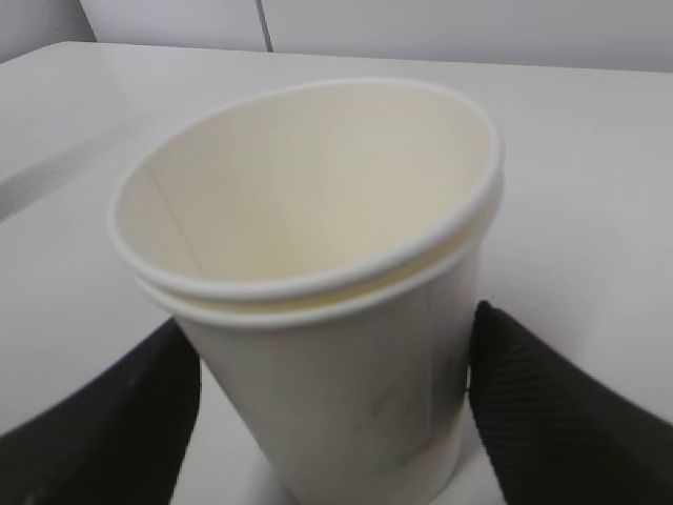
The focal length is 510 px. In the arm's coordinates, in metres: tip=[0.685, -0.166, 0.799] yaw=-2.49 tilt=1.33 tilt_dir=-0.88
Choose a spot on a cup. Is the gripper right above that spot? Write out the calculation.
Cup: pixel (307, 226)
Going straight down, the gripper lands at: (353, 432)
Offset right in the image ≈ -0.004 m
Offset up in the image ≈ 0.029 m
Image right, in the arm's axes = (cos(yaw), sin(yaw)) = (cos(-2.49), sin(-2.49)) = (-0.795, -0.606)
Image up, in the arm's axes = (-sin(yaw), cos(yaw)) = (0.606, -0.795)
Move = offset right × image right + offset up × image up = -0.004 × (-0.795, -0.606) + 0.029 × (0.606, -0.795) = (0.021, -0.021) m
Goal = tip + move = (0.685, -0.166) + (0.021, -0.021) = (0.706, -0.187) m
Distance to move = √(0.021² + (-0.021)²) = 0.030 m
Lined up (within 0.02 m)? 0.030 ≥ 0.02, so no
